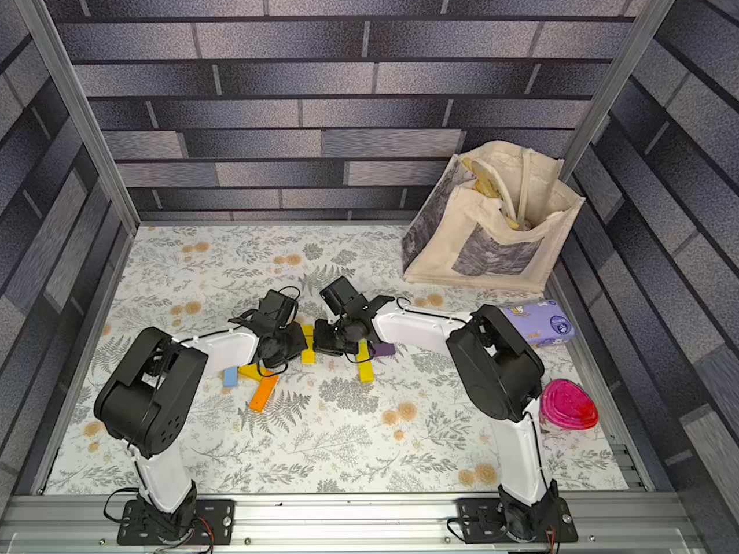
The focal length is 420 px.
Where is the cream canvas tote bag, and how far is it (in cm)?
(489, 220), 88.6 cm
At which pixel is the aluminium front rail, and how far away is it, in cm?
(393, 523), 76.9 cm
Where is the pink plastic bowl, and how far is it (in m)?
(563, 402), 0.798 m
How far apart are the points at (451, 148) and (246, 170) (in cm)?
54.4
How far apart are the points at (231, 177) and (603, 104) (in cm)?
91.6
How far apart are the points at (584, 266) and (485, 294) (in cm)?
24.5
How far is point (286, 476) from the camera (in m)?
0.81
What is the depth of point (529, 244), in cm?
88.0
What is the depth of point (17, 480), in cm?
79.2
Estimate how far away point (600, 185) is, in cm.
98.6
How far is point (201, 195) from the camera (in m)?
1.20
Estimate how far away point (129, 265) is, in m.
1.14
